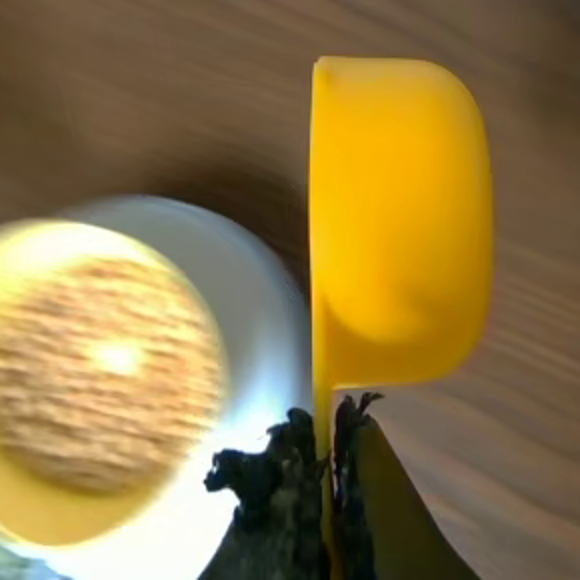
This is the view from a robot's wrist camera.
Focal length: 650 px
Q: Compute the real length of the glossy yellow scoop at 401,169.
A: 5.4 centimetres
B: 1.4 centimetres
C: 2.8 centimetres
A: A
